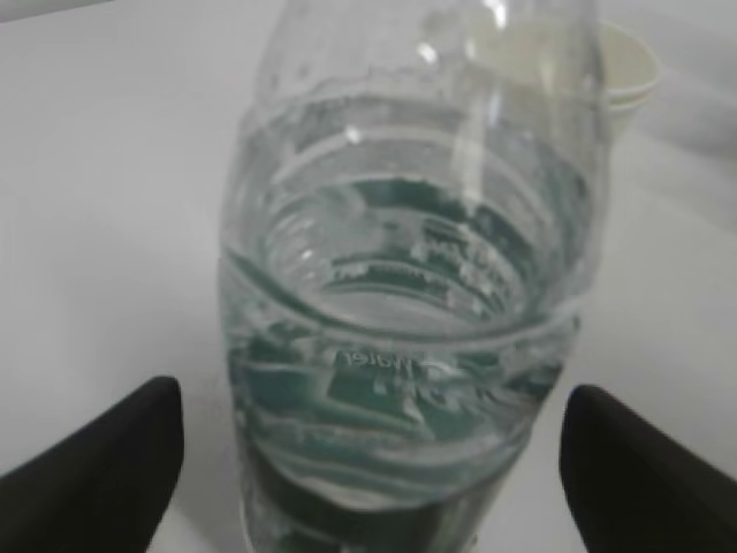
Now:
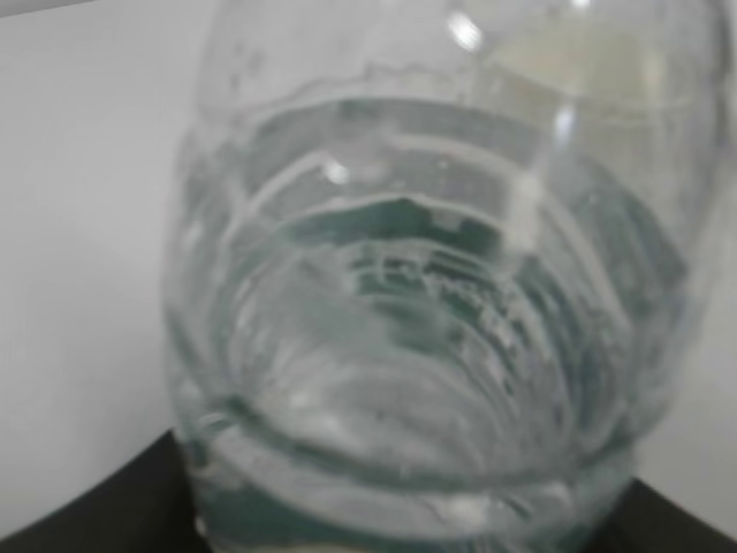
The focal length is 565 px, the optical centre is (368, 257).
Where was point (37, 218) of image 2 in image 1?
[63, 209]
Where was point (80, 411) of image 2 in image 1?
[115, 375]
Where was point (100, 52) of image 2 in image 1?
[110, 54]
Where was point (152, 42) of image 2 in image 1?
[158, 44]
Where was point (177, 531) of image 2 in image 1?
on the gripper
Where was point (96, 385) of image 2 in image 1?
[128, 352]
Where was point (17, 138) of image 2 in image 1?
[39, 137]
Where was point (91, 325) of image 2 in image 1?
[120, 302]
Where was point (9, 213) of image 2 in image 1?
[37, 205]
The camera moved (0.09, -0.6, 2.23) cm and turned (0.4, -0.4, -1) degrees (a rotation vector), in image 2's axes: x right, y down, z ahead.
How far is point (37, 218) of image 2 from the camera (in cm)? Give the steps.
Match in image 1: (63, 209)
Lens distortion: small
Corrected for the turn = (63, 209) rotated by (-0.4, 0.4, 1) degrees = (69, 208)
Disparity in x = 69 - 37 = 32 px
Pixels from centre = 69 - 368 = -299 px
Depth = (focal length · move right - pixels from centre · move ahead) / disparity = (565 · 0.09 - (-299) · 2.23) / 32 = (50.85 - (-666.77)) / 32 = 717.62 / 32 = 22.4 cm
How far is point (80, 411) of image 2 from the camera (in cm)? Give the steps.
Match in image 1: (115, 375)
Lens distortion: small
Corrected for the turn = (115, 375) rotated by (-0.4, 0.4, 1) degrees = (117, 374)
Disparity in x = 117 - 80 = 37 px
Pixels from centre = 117 - 368 = -251 px
Depth = (focal length · move right - pixels from centre · move ahead) / disparity = (565 · 0.09 - (-251) · 2.23) / 37 = (50.85 - (-559.73)) / 37 = 610.58 / 37 = 16.5 cm
